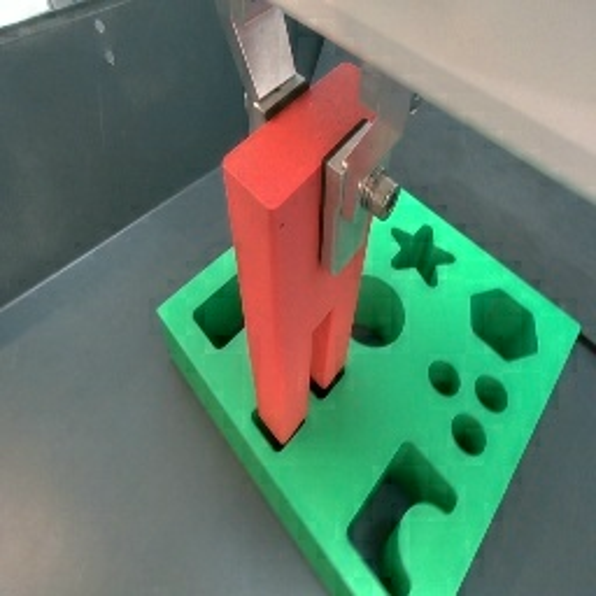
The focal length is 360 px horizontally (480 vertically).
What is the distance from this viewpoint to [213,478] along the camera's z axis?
26.2cm

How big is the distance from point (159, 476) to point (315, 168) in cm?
22.3

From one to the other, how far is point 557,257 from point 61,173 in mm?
460

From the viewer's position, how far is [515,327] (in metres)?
0.296

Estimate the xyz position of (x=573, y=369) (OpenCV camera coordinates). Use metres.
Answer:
(0.248, 0.047, 0.316)

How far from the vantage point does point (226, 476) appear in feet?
0.865

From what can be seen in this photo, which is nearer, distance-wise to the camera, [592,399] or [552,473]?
[552,473]

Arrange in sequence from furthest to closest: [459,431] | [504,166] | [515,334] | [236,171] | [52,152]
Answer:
[504,166], [52,152], [515,334], [459,431], [236,171]

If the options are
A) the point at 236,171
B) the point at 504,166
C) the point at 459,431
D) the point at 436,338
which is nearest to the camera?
the point at 236,171

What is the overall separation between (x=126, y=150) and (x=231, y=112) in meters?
0.127

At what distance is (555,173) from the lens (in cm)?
6.5

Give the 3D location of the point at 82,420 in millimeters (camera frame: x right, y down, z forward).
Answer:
(-162, 71, 280)

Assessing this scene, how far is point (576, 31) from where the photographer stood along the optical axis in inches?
2.29

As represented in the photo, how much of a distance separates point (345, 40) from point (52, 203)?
340 millimetres

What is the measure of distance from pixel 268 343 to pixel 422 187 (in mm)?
313

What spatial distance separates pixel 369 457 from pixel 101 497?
0.187 m

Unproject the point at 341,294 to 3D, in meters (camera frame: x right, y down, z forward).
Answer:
(0.024, -0.001, 0.176)

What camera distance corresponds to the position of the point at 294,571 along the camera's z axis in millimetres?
235

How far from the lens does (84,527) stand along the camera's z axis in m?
0.244

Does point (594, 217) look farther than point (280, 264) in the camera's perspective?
Yes

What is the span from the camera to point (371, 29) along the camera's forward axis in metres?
0.078

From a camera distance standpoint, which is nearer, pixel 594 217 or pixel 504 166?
pixel 594 217

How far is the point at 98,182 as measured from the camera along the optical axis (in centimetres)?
35.3
